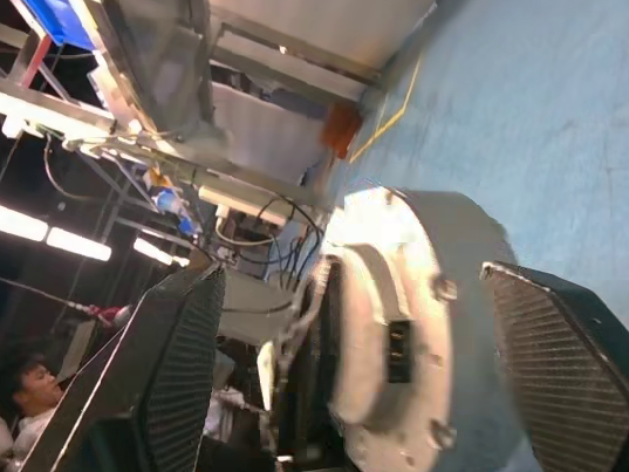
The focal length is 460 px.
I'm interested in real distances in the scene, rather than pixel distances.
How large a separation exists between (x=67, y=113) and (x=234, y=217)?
41.4 cm

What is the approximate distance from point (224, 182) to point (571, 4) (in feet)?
2.582

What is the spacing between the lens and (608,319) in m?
0.074

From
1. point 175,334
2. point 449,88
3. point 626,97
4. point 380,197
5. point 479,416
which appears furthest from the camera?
point 449,88

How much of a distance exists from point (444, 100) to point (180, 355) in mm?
488

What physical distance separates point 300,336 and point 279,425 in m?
0.036

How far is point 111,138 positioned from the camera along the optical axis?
85.7 cm

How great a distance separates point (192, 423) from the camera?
79 millimetres

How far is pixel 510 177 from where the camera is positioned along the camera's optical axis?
0.311 metres

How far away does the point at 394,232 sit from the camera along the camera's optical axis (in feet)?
0.397

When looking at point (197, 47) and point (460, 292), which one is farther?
point (197, 47)

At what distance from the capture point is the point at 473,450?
104 millimetres

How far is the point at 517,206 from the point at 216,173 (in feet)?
2.625

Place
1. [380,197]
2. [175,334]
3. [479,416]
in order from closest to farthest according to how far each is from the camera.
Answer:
[175,334], [479,416], [380,197]

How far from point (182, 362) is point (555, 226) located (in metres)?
0.232

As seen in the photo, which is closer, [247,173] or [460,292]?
[460,292]

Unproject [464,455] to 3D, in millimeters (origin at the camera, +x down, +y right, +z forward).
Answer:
(49, 33, 104)

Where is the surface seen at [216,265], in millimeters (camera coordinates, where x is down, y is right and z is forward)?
(6, -21, 100)

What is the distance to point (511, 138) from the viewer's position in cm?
32.8

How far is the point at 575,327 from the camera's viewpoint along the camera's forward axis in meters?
0.074

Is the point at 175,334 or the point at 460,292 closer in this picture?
the point at 175,334

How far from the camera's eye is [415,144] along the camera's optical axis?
1.816ft

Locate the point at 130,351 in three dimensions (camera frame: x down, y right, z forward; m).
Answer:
(0.017, -0.027, 0.068)
